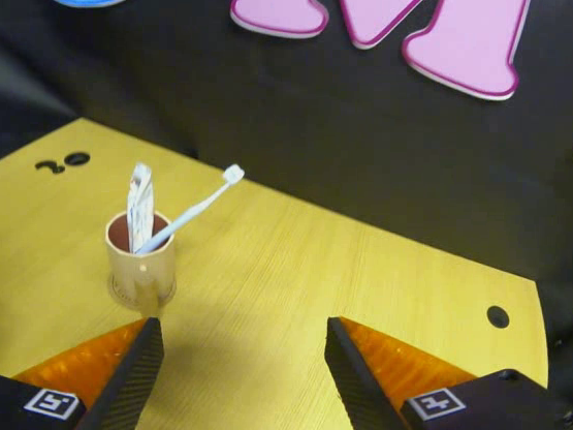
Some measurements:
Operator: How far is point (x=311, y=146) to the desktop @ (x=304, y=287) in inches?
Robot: The 3D distance between point (x=311, y=146) and the desktop @ (x=304, y=287) comes to 9.0 in.
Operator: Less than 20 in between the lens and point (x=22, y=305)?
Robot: yes
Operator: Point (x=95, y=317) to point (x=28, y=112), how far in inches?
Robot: The actual distance between point (x=95, y=317) and point (x=28, y=112) is close to 21.5 in.
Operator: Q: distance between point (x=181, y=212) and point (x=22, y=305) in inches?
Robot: The real-world distance between point (x=181, y=212) and point (x=22, y=305) is approximately 11.4 in.
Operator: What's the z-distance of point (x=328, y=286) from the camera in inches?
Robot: The camera is separated from point (x=328, y=286) by 17.9 in.
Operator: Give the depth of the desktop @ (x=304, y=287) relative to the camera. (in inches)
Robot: The desktop @ (x=304, y=287) appears at a camera distance of 17.5 in.
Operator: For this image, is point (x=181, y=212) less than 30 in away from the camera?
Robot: yes
